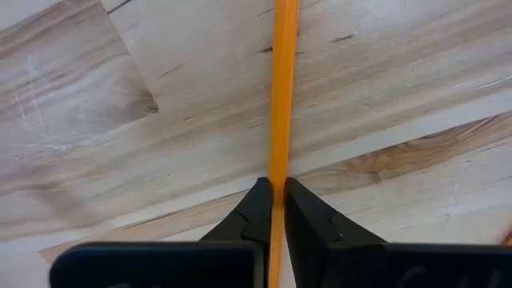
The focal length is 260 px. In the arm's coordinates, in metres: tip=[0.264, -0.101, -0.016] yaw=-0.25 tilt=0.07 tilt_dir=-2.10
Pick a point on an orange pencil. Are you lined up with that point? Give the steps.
Orange pencil: pixel (289, 21)
Where the gripper would land: (281, 189)
Error right in the picture ≈ 0.000 m
Error up in the picture ≈ 0.065 m
Picture right, in the arm's axes = (cos(yaw), sin(yaw)) = (cos(-0.25), sin(-0.25)) = (0.969, -0.247)
Picture up, in the arm's axes = (-sin(yaw), cos(yaw)) = (0.247, 0.969)
Move = error right × picture right + error up × picture up = 0.000 × (0.969, -0.247) + 0.065 × (0.247, 0.969) = (0.016, 0.063) m
Target = tip + move = (0.264, -0.101) + (0.016, 0.063) = (0.280, -0.038) m
Length of the move = √(0.016² + 0.063²) = 0.065 m
Lined up (within 0.02 m)? 0.065 ≥ 0.02, so no
